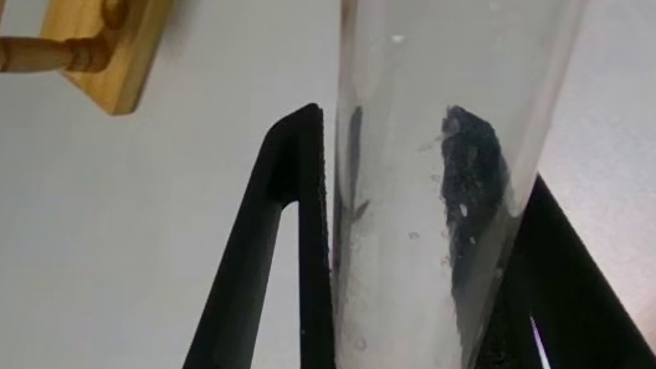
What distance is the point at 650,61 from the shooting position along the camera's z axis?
0.767 feet

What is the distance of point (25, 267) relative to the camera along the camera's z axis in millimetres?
437

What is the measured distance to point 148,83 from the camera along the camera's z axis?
14.22 inches

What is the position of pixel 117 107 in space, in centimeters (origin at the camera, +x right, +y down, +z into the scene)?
(-9.5, -3.5, 35.9)

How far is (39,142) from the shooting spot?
0.42 meters

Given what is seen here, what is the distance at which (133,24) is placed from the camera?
343 millimetres

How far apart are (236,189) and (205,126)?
31 mm

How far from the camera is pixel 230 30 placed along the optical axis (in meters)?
0.33

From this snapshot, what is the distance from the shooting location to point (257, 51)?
32.1 centimetres

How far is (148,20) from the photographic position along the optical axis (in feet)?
1.12

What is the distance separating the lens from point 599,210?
0.25 metres

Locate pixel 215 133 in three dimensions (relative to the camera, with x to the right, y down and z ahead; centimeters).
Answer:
(-4.8, -2.2, 33.9)

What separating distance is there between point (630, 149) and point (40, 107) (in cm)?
29.6

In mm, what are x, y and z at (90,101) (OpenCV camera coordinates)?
(-116, -41, 388)
